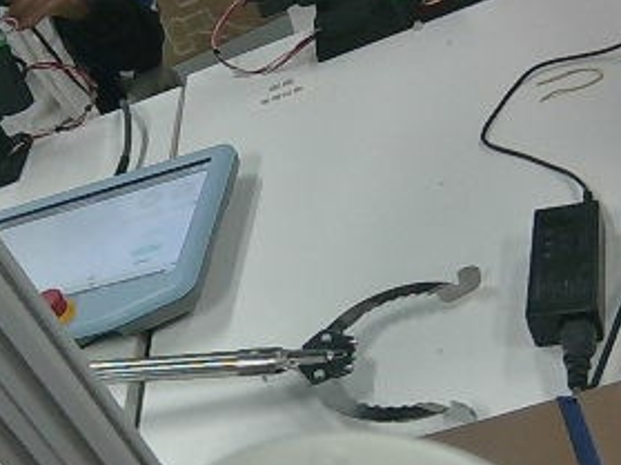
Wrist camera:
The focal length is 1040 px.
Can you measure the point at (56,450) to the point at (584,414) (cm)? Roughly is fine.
26 cm.
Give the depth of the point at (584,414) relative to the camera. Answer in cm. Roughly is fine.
52 cm.
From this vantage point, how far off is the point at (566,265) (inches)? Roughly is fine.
27 in.
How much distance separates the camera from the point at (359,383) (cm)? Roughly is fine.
70 cm.
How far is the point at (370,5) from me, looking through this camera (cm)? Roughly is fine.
107 cm.
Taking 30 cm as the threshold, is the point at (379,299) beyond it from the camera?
Yes.
